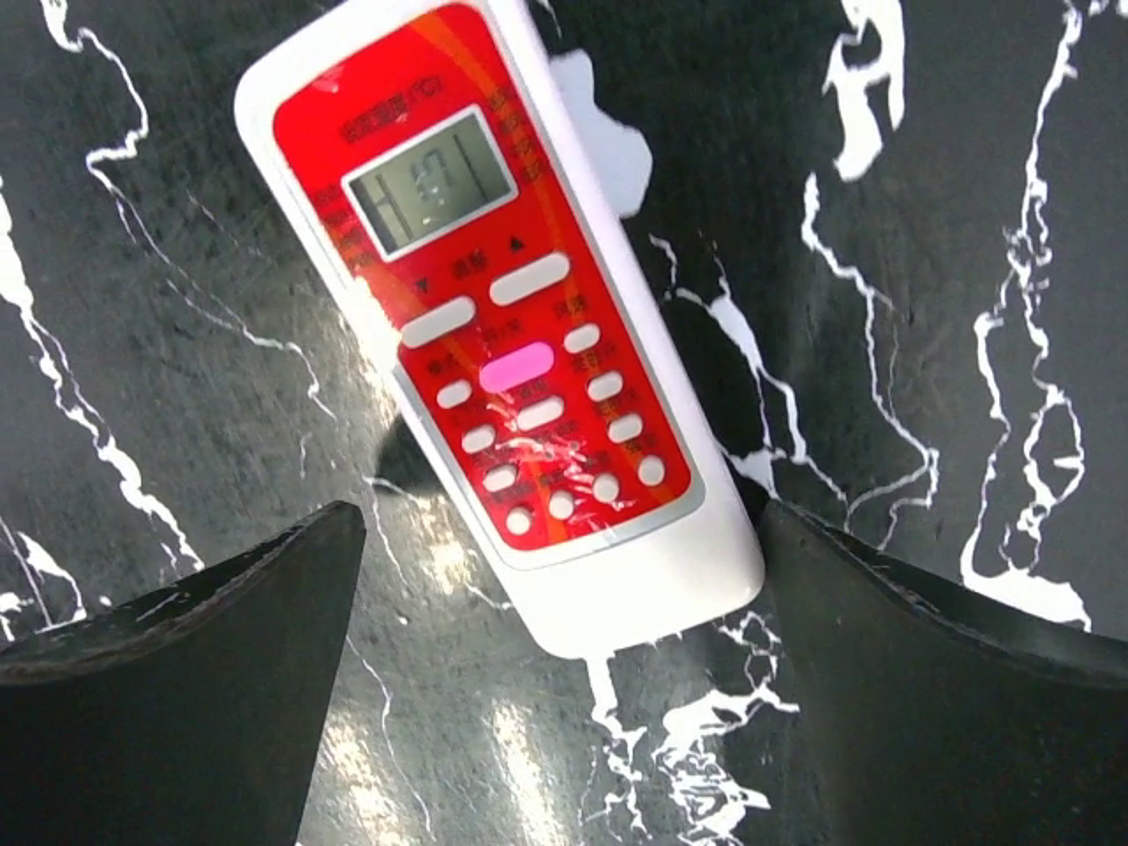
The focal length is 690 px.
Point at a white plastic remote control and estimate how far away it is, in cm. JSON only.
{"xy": [406, 127], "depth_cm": 11.1}
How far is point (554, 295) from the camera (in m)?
0.119
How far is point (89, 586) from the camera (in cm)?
18.0
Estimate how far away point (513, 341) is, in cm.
12.2
